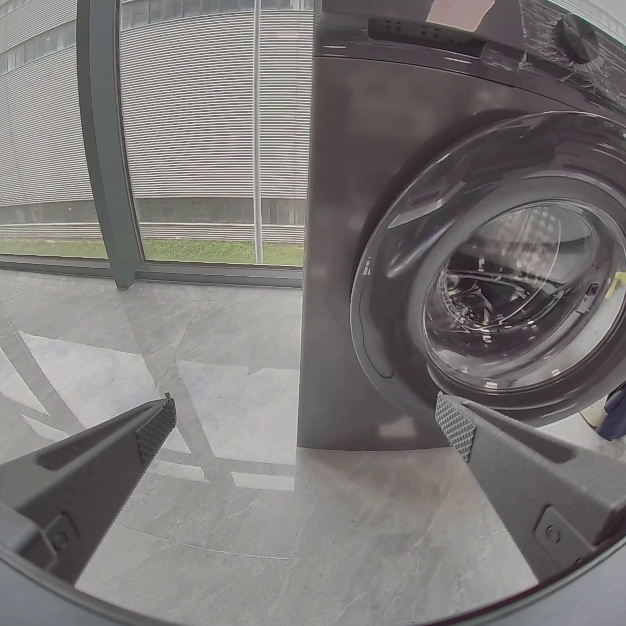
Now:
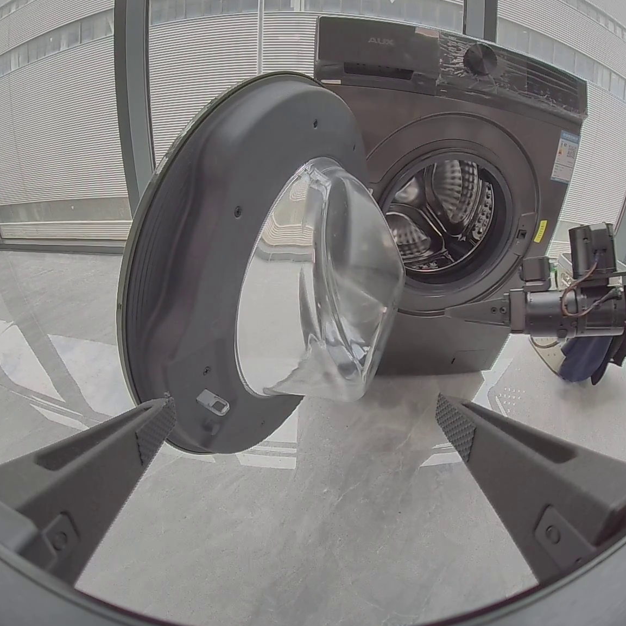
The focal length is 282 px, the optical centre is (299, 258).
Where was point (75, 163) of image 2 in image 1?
[44, 173]
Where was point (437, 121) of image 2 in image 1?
[516, 129]
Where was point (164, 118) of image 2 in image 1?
[137, 120]
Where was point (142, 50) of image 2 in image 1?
[111, 42]
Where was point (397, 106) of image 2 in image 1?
[456, 100]
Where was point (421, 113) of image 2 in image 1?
[492, 115]
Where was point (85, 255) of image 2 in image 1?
[58, 276]
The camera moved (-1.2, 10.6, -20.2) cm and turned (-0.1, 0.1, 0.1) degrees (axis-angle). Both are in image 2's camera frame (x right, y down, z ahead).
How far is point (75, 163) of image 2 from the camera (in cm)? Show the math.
In image 1: (44, 173)
Lens distortion: too large to triangulate
Estimated depth: about 119.9 cm
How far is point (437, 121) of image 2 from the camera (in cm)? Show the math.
In image 1: (516, 129)
Lens distortion: too large to triangulate
Estimated depth: about 44.9 cm
